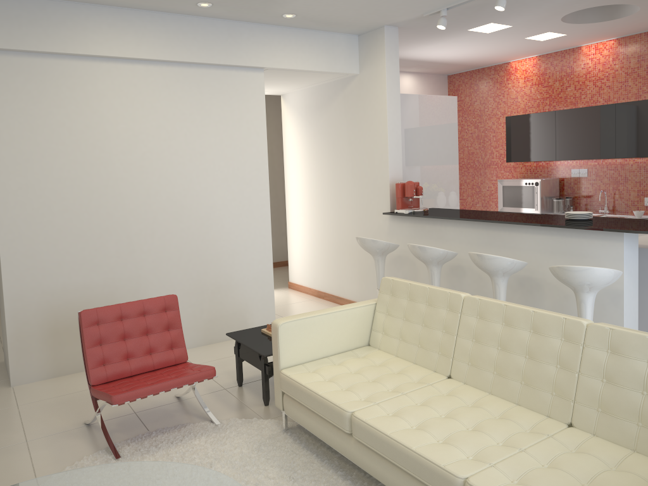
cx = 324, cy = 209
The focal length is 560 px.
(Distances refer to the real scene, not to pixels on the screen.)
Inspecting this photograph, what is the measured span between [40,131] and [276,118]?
5.38 m

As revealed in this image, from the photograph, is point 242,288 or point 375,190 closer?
point 242,288

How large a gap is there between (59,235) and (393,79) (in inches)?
143

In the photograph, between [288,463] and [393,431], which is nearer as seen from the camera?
[393,431]

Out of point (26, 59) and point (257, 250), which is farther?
point (257, 250)

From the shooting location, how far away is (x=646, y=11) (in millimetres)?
5770

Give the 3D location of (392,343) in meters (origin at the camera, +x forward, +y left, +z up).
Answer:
(3.77, -0.46, -0.90)

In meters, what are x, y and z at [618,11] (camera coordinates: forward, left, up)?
(6.04, -3.18, 2.14)

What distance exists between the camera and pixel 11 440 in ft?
12.2

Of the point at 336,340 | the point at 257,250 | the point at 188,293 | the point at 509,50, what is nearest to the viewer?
the point at 336,340

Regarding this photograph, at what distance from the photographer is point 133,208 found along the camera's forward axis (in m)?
5.14

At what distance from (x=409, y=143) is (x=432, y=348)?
3371 mm

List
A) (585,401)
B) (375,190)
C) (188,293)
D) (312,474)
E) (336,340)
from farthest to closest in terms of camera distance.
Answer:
(375,190) → (188,293) → (336,340) → (312,474) → (585,401)

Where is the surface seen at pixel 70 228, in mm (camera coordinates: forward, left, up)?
(4856, 2197, -163)

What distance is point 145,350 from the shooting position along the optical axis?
156 inches

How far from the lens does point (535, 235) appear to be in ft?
14.9

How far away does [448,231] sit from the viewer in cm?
537

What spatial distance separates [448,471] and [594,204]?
6.03 m

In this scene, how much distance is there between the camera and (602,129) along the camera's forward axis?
6.87 metres

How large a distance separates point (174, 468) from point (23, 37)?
12.1 ft

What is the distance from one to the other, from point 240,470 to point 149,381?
2.91 feet

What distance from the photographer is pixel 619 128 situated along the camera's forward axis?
6687mm

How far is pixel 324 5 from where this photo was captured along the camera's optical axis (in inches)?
201
